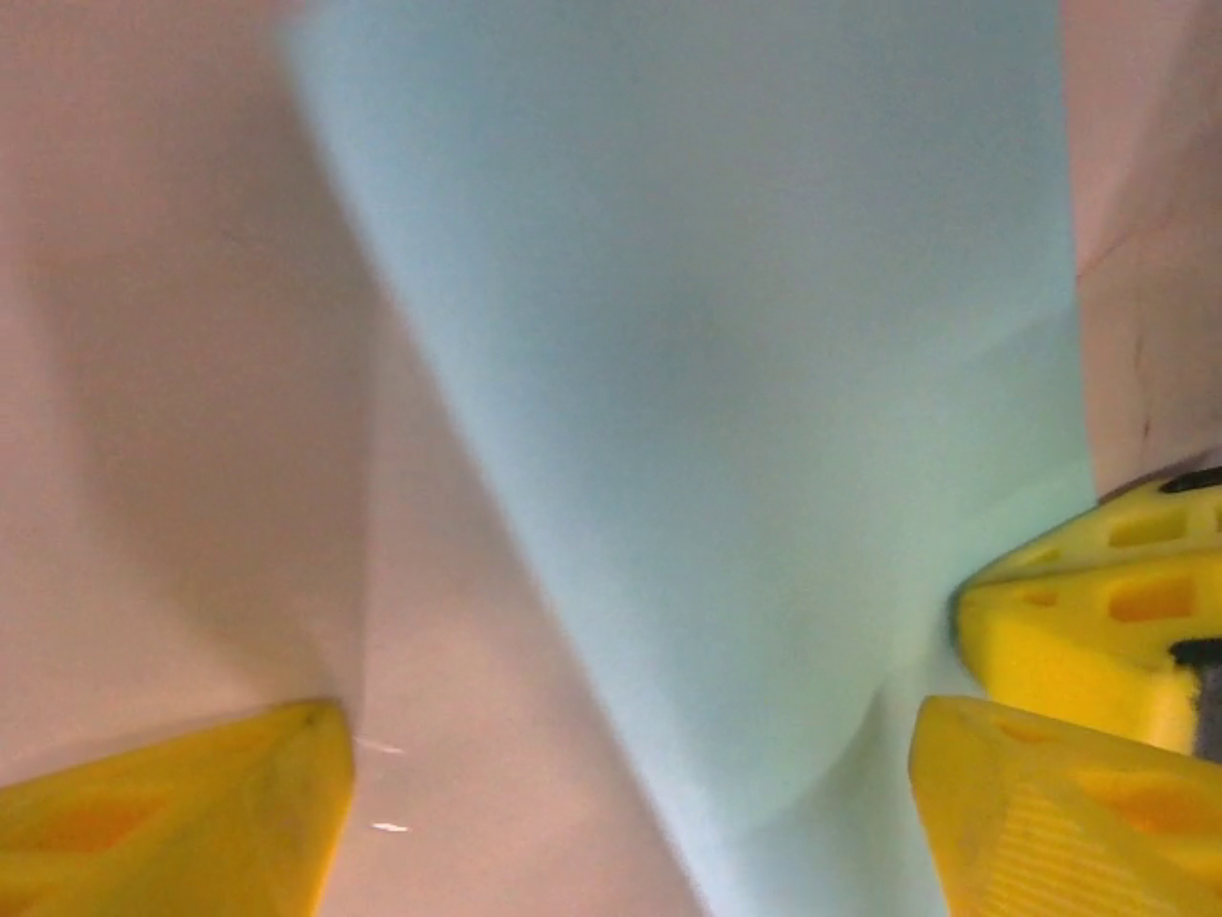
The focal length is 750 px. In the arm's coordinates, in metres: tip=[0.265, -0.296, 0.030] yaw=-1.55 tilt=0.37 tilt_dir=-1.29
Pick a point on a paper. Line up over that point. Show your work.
Paper: at (726, 383)
Going straight down, the gripper lands at: (590, 676)
Error right in the picture ~ 0.020 m
Error up in the picture ~ 0.041 m
Picture right, in the arm's axes = (cos(yaw), sin(yaw)) = (cos(-1.55), sin(-1.55)) = (0.021, -1.000)
Picture up, in the arm's axes = (-sin(yaw), cos(yaw)) = (1.000, 0.021)
Move = error right * picture right + error up * picture up = 0.020 * (0.021, -1.000) + 0.041 * (1.000, 0.021) = (0.041, -0.019) m
Target = tip + move = (0.265, -0.296) + (0.041, -0.019) = (0.306, -0.315) m
Length of the move = sqrt(0.041**2 + (-0.019)**2) = 0.045 m
Lined up already (within 0.02 m)? 0.045 >= 0.02, so no
